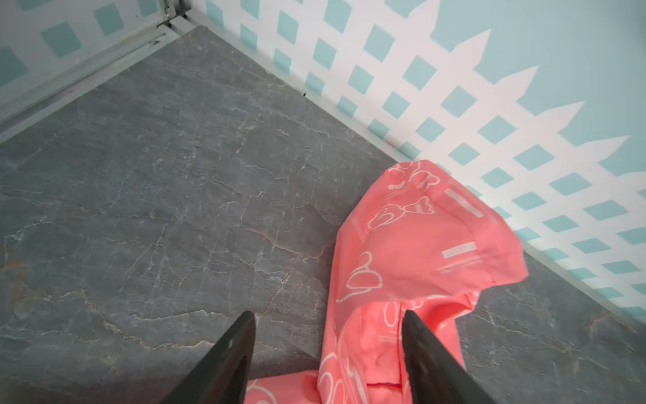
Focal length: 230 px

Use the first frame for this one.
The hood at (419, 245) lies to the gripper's right.
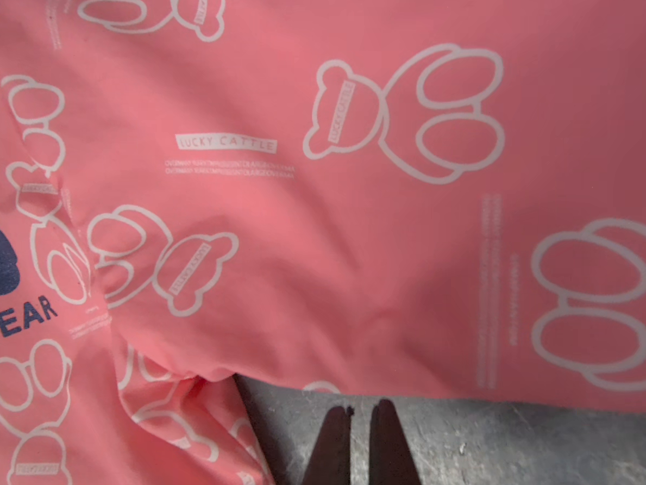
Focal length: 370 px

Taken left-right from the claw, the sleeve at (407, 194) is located 16 millimeters right.
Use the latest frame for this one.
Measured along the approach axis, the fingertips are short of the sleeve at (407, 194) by 52 millimeters.
